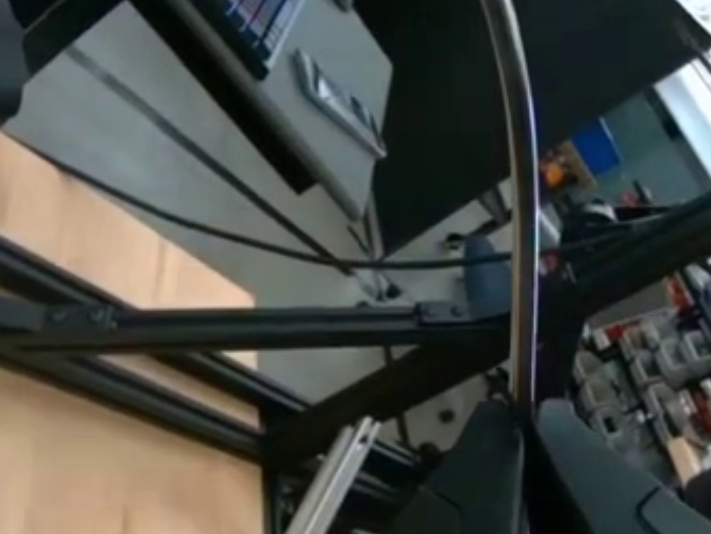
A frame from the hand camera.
**Question:** From the camera's point of view, how much farther is the point at <659, 45> than the point at <165, 393>? Roughly is fine.
**Answer:** Approximately 2.4 metres.

**Question:** From the camera's point of view, how much farther is the point at <558, 34> than the point at <197, 129>? Roughly is fine.
**Answer:** Approximately 0.7 metres.

**Question:** From the camera's point of view, how much farther is the point at <682, 102> than the point at <558, 136>? Roughly is fine.
**Answer:** Approximately 1.0 metres.

**Question:** What's the camera's distance to the point at <70, 254>? Roughly is fine.
**Answer:** Approximately 0.5 metres.

**Question:** How far off is the point at <197, 129> from the point at <558, 136>? Roughly is fine.
**Answer:** Approximately 1.5 metres.

**Question:** Now find how far the point at <659, 45> is from the point at <558, 34>. Roughly is fine.
**Answer:** Approximately 0.5 metres.

